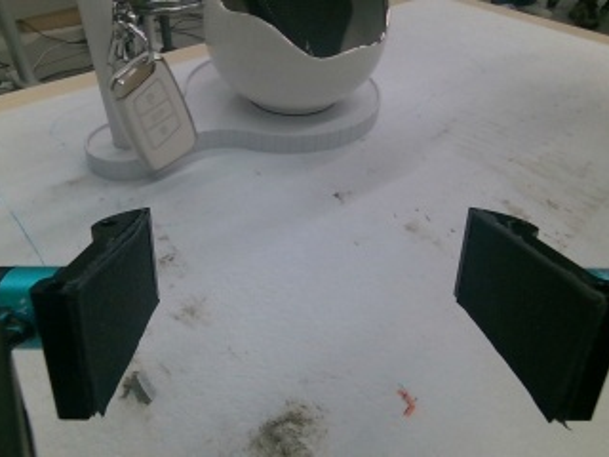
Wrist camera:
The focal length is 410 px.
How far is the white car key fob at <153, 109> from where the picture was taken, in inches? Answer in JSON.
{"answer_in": 9.5}
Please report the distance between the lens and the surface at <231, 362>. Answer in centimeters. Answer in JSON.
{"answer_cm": 18.1}
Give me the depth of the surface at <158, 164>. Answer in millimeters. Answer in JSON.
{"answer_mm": 259}
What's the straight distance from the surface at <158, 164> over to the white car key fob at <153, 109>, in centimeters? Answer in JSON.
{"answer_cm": 3.6}
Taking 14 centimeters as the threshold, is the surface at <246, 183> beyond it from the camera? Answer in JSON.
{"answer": true}
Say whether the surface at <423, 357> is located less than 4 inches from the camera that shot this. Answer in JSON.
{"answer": false}
